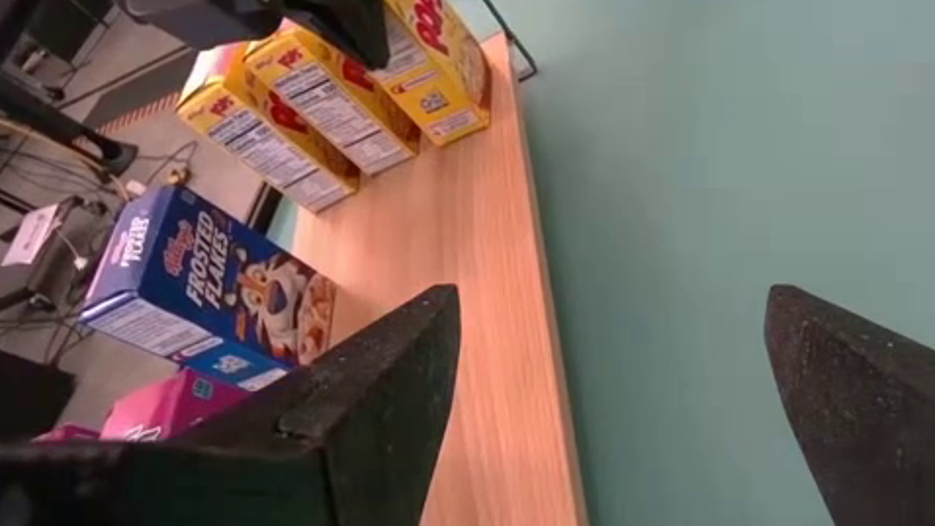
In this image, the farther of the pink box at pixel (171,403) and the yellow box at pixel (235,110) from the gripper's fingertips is the yellow box.
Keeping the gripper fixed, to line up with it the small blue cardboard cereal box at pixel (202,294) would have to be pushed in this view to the right.
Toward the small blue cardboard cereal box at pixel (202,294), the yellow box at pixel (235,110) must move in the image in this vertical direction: down.
